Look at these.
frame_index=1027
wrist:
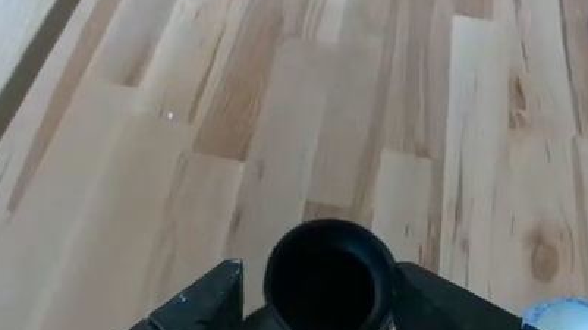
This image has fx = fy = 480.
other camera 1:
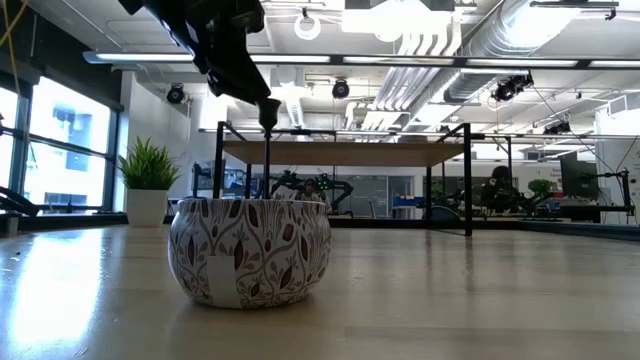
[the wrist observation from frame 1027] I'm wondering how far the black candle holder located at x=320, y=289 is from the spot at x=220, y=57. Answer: I get 280 mm.
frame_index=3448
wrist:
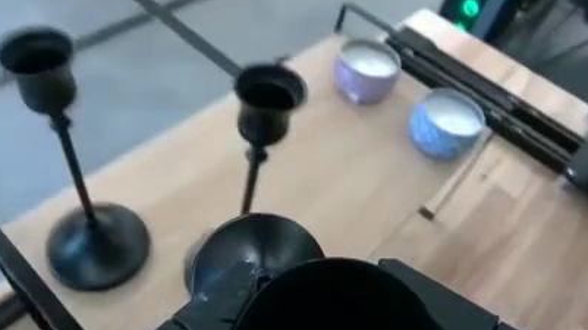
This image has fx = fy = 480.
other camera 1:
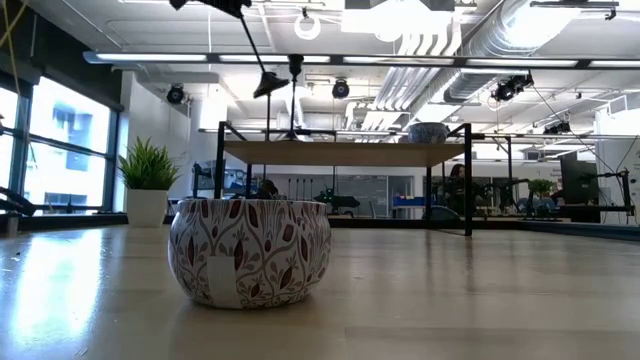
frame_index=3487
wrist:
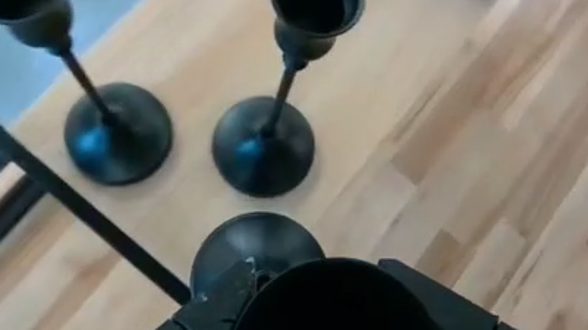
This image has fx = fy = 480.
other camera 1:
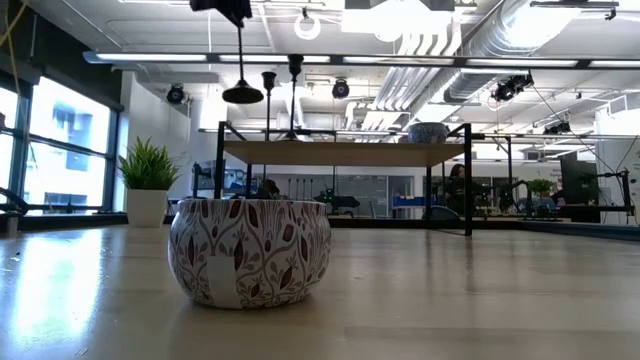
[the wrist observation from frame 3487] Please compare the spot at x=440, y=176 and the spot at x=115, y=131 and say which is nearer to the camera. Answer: The closer one is the spot at x=115, y=131.
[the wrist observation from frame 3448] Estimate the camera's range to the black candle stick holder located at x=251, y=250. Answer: 219 mm.
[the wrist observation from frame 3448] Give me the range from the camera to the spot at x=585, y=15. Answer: I'd estimate 2454 mm.
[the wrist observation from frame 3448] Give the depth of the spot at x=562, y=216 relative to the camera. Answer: I'd say 629 mm.
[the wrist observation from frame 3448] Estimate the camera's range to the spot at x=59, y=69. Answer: 191 mm or so.
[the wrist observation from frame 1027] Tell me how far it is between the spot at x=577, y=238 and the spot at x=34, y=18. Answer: About 325 mm, straight-line.
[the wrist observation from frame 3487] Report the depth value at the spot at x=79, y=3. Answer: 1405 mm or so.
